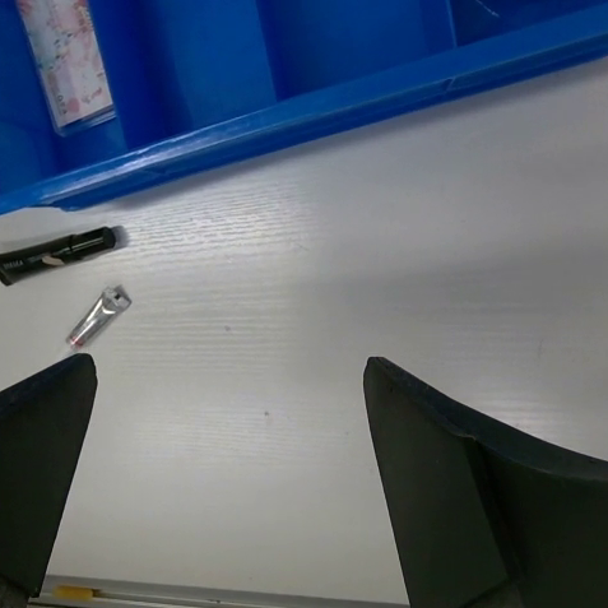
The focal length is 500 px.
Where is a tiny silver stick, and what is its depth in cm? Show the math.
Location: (98, 319)
Endpoints: (70, 344), (124, 290)
Size in pixels = √((124 − 70)² + (344 − 290)²) = 76 px
Actual size ≈ 5.5 cm
Distance = focal length × actual size ÷ size in pixels = 500 × 5.5 ÷ 76 = 36.2 cm
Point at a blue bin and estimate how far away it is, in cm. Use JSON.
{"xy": [210, 134], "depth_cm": 22.5}
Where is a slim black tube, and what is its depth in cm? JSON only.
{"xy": [51, 255], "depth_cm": 33.0}
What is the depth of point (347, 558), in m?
0.337
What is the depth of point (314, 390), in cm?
32.2
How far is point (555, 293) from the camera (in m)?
0.278
